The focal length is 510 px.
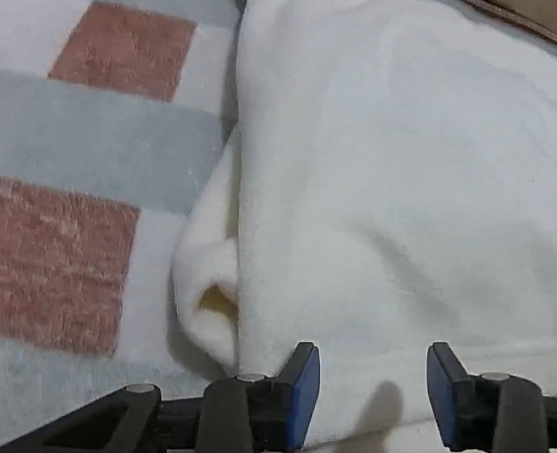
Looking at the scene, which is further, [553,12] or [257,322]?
[553,12]

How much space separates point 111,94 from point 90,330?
11.8 cm

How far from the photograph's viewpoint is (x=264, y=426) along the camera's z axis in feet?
0.32

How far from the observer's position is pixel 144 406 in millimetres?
91

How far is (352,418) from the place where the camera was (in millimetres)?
164

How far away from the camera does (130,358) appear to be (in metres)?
0.18

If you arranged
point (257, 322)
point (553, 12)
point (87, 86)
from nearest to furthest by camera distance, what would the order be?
point (257, 322) → point (87, 86) → point (553, 12)

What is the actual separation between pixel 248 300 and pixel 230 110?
0.12m

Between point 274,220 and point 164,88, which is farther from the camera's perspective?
point 164,88

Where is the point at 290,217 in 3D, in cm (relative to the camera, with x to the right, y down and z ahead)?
(0.4, -0.3, 18.5)

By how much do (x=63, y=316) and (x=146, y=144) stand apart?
9.0cm

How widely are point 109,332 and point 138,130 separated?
0.10m

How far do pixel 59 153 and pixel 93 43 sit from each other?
75mm

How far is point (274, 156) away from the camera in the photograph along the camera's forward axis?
19.9 centimetres

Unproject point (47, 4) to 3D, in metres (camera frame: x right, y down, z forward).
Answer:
(-0.139, -0.126, 0.255)

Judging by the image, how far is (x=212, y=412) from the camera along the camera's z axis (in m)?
0.09

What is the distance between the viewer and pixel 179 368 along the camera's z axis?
18.5cm

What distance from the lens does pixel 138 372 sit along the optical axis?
179 mm

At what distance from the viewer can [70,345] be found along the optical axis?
0.17 metres

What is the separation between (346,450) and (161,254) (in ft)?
0.35

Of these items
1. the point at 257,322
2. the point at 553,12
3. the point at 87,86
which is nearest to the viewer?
the point at 257,322

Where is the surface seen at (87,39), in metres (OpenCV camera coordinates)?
(-0.107, -0.099, 0.251)
